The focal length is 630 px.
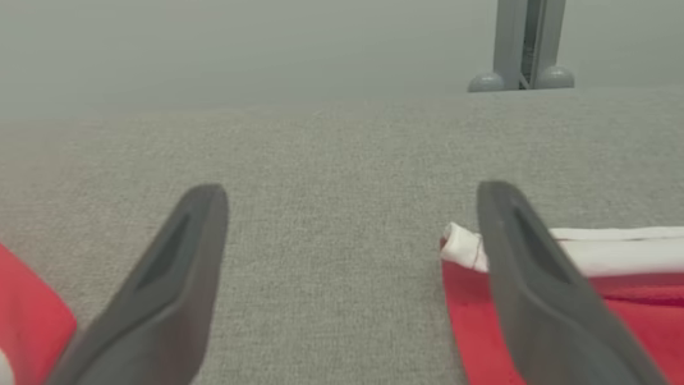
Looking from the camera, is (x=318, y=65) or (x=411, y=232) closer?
(x=411, y=232)

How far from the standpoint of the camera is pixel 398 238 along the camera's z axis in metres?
0.27

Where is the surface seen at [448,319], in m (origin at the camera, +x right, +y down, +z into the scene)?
(0.039, 0.047, 0.231)

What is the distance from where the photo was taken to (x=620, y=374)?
6.9 centimetres

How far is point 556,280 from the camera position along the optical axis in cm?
8.3

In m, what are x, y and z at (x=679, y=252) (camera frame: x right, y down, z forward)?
(0.117, 0.021, 0.214)

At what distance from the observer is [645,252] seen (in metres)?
0.22

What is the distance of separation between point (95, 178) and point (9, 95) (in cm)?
46.9

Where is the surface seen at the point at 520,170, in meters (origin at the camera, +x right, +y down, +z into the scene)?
(0.089, -0.011, 0.309)

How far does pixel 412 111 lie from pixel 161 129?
0.15 m

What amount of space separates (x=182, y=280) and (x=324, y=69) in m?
0.62

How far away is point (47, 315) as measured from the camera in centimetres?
23.6

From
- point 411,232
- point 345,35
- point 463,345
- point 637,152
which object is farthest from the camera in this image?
point 345,35

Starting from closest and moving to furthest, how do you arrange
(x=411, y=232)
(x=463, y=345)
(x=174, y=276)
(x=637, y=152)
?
(x=174, y=276) < (x=463, y=345) < (x=411, y=232) < (x=637, y=152)

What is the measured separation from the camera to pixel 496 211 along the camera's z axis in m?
0.10

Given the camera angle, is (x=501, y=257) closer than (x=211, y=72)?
Yes

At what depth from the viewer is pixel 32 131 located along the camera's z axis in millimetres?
405

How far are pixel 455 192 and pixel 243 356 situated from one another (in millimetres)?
128

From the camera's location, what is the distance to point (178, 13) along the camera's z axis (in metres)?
0.65

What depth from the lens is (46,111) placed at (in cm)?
73.3

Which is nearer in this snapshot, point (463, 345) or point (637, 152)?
point (463, 345)

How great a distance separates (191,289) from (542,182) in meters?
0.25

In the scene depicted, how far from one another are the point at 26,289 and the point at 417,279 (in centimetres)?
14.9
